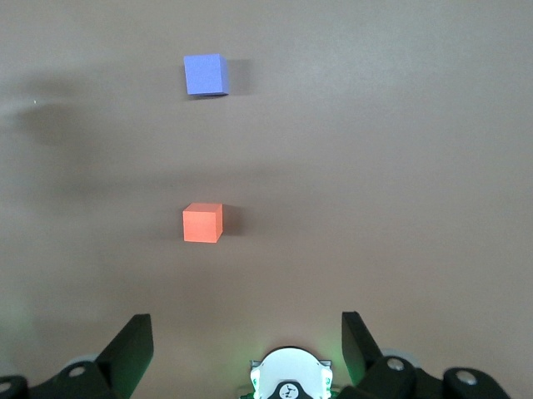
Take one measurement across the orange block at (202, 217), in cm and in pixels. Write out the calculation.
Real size: about 7.8 cm
Endpoints: (202, 203), (202, 242)
Size in the image = 242 - 203 = 39 px
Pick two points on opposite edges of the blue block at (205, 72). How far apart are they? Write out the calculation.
Real size: about 6.3 cm
Endpoints: (205, 55), (207, 95)
Size in the image = sqrt((207 - 205)^2 + (95 - 55)^2) = 40 px
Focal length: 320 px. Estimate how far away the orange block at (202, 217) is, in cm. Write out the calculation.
Depth = focal length * real size / size in the image = 320 * 7.8 / 39 = 64.0 cm
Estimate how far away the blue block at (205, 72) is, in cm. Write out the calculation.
Depth = focal length * real size / size in the image = 320 * 6.3 / 40 = 50.4 cm
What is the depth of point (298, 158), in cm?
61.9
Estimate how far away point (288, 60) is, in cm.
57.2
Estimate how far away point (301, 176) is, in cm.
62.8
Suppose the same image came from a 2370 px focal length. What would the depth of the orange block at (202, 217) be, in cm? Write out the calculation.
Depth = focal length * real size / size in the image = 2370 * 7.8 / 39 = 474.0 cm
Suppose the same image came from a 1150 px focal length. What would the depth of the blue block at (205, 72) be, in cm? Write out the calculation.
Depth = focal length * real size / size in the image = 1150 * 6.3 / 40 = 181.1 cm
